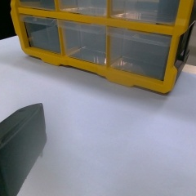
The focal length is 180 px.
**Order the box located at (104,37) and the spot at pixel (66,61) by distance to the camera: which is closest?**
The box located at (104,37)

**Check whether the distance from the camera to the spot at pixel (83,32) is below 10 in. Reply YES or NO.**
NO

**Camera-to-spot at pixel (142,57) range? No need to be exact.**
12 in

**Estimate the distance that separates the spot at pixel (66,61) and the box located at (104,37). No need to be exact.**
5 in

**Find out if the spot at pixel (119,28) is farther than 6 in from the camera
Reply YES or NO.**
YES

